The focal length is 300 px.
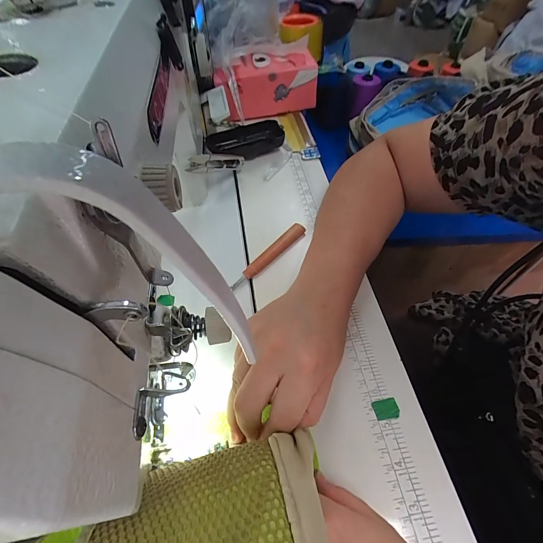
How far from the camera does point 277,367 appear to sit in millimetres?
190

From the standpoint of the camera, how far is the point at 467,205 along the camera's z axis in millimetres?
291

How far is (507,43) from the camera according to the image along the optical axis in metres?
1.37

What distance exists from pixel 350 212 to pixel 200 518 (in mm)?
255

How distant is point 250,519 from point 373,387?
0.519 ft

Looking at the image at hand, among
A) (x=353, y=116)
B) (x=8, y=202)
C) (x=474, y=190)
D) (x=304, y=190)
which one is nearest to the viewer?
(x=8, y=202)

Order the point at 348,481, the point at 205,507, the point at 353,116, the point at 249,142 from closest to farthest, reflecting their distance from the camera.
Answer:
the point at 205,507 < the point at 348,481 < the point at 249,142 < the point at 353,116

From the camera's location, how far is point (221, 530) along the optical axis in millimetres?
126

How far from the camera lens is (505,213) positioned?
0.919 feet

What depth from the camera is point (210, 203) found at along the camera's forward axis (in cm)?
38.8

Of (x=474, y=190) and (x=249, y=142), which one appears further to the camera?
(x=249, y=142)

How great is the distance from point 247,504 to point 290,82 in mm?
524

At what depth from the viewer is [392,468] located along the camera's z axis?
0.22m

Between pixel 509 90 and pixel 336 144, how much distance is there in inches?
25.82

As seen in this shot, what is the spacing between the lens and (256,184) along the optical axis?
40.3 cm

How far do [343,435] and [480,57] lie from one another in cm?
74.2

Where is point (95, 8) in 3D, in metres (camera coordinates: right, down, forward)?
(-0.094, -0.141, 0.161)

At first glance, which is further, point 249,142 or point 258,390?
point 249,142

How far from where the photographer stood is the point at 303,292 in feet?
0.77

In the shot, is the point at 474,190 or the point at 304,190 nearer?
the point at 474,190

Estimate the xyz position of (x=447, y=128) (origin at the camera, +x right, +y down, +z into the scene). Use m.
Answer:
(0.161, -0.131, 0.275)

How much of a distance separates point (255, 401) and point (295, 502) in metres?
0.07

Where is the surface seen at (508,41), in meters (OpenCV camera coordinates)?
(1.074, -1.043, 1.363)
